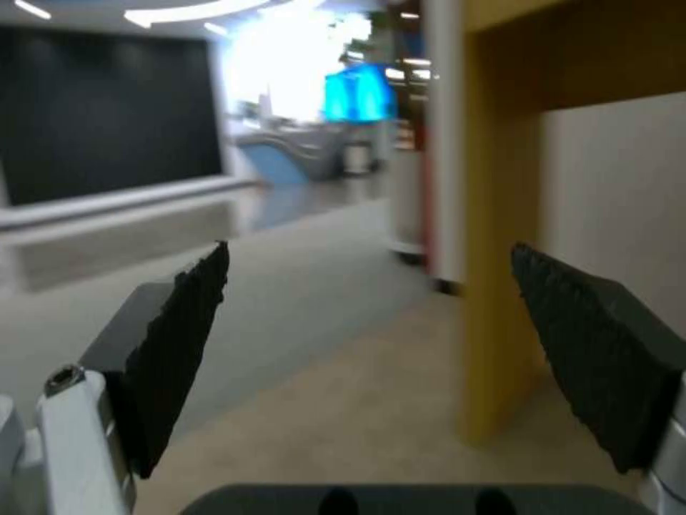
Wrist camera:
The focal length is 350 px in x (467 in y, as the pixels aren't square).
### Pixel (361,402) vs pixel (115,275), which is nearer the lens?
pixel (361,402)

### Which one's further back, pixel (669,41) or pixel (392,321)?
pixel (392,321)

### whether pixel (440,117) is farther from the viewer than pixel (600,147)
Reply YES or NO.
YES

